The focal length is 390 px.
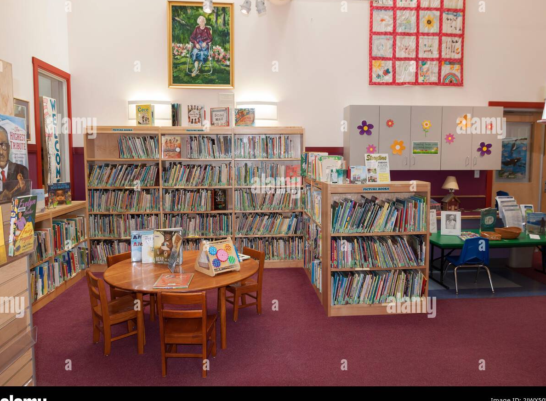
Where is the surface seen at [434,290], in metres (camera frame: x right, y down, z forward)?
(2.12, 1.18, 5.16)

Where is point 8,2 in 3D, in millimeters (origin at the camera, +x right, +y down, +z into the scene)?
(-3090, -2304, 4663)

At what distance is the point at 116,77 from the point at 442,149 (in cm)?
526

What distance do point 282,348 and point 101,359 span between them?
1592 mm

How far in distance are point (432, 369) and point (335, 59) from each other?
4.97 meters

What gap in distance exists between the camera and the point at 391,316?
4.28 m

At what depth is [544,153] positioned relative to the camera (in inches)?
276

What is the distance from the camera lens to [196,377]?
3.12 metres

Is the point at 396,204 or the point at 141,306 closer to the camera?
the point at 141,306

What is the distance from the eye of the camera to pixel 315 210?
4.93m

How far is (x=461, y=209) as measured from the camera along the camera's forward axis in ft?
21.6

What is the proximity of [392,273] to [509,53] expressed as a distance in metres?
4.93

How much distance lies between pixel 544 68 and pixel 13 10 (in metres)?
8.04

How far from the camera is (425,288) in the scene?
4.31 m

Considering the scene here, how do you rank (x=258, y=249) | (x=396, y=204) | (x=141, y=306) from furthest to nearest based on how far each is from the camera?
(x=258, y=249), (x=396, y=204), (x=141, y=306)

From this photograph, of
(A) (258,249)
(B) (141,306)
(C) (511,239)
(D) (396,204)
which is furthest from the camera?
(A) (258,249)

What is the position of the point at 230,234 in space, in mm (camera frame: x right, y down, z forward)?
(-663, 525, 6149)

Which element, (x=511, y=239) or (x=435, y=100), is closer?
(x=511, y=239)

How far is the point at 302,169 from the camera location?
6.17 m

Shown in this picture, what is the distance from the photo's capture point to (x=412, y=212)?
167 inches

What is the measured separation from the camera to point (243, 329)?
158 inches

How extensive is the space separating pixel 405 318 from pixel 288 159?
2.97m
